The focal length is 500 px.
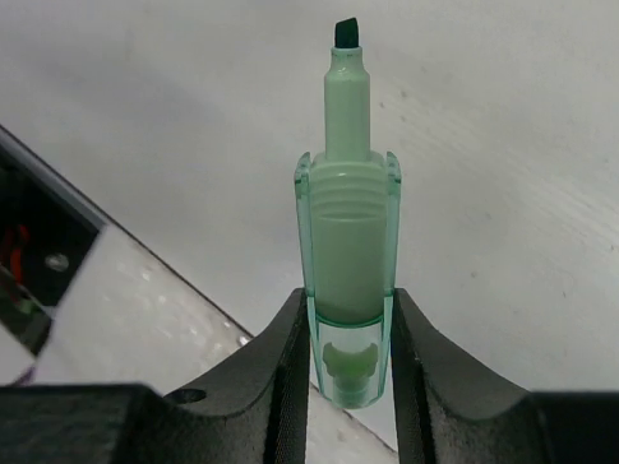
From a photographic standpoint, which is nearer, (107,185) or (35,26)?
(107,185)

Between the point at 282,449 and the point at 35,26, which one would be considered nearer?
the point at 282,449

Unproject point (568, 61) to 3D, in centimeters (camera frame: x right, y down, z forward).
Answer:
(15.2, -10.1, 28.1)

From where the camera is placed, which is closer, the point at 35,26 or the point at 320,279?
the point at 320,279

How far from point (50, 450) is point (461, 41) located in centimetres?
32.5

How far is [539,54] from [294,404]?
27.6cm

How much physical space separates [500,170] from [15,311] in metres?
0.381

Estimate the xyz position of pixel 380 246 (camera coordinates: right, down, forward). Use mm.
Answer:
(18, 4, 128)

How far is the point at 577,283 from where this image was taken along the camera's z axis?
26.6 centimetres

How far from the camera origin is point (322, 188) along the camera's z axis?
0.121 meters

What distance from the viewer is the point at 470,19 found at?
0.307 m

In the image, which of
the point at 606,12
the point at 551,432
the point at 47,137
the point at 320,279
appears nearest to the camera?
the point at 551,432

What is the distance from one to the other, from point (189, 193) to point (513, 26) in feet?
0.801

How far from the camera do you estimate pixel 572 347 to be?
0.863 ft

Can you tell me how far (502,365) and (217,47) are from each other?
29.4 cm

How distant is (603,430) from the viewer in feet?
0.103

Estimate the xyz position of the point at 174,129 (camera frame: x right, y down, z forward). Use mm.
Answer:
(-100, -76, 384)

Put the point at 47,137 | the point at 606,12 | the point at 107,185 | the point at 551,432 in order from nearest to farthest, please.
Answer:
1. the point at 551,432
2. the point at 606,12
3. the point at 107,185
4. the point at 47,137

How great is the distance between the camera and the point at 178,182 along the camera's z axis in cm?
37.6

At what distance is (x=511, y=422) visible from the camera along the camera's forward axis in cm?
3.9

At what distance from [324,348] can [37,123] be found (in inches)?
15.55

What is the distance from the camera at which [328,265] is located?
0.129 meters

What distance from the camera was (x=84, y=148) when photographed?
415 mm
